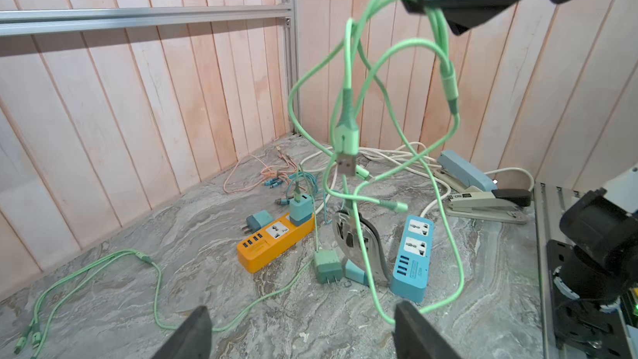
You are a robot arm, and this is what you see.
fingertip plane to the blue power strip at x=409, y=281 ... 207 mm
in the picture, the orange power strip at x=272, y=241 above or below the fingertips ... above
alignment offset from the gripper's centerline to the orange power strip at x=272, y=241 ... left 55 mm, then down 234 mm
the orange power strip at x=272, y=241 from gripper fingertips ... 378 mm
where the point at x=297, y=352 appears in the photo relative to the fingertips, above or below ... below
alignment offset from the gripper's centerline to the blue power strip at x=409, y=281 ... right 156 mm, then down 229 mm
